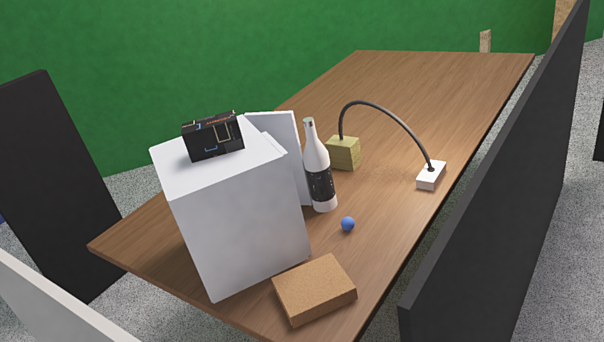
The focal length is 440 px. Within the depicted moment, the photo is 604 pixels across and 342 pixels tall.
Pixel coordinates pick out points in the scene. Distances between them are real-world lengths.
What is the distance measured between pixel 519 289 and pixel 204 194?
1.263 meters

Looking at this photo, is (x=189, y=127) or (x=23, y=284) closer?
(x=23, y=284)

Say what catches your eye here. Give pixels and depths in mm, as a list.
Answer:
- ball [347,224]: 1231 mm
- bottle [318,170]: 1268 mm
- box [313,289]: 1041 mm

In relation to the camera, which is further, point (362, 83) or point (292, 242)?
point (362, 83)

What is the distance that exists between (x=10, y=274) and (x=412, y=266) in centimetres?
163.5

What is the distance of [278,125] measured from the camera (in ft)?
4.107

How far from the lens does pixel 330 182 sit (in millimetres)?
1308

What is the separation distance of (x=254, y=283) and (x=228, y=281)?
75 mm

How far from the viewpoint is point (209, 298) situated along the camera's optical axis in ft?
3.722

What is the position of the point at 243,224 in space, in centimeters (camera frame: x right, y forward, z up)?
(-14.0, 105.3, -12.8)

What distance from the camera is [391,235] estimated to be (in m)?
1.205

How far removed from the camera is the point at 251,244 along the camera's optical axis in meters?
1.089

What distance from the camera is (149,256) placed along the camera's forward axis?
1.330 metres

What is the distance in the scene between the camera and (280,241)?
3.691 ft

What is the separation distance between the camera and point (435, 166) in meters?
1.381

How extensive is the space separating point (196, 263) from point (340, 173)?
64.5 cm

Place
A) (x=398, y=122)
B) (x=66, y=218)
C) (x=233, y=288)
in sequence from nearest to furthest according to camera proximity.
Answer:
(x=233, y=288), (x=398, y=122), (x=66, y=218)

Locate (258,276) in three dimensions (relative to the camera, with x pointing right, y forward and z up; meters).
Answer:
(-0.112, 1.142, -0.274)
